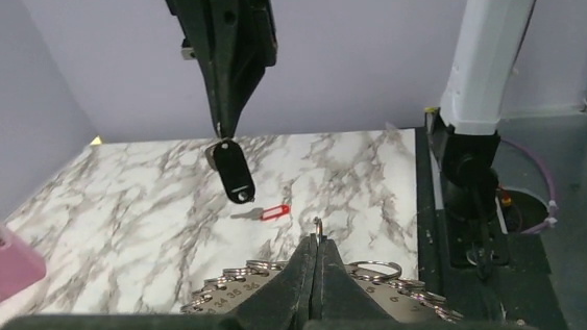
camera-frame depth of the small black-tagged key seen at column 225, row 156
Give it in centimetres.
About 30.2 cm.
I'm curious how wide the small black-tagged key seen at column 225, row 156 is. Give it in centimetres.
My estimate is 2.2 cm.
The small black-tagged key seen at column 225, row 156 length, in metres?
close to 0.050 m
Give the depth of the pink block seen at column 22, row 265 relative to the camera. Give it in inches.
About 22.0 in.
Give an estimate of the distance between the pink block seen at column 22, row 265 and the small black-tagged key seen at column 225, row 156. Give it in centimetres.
~45.5 cm
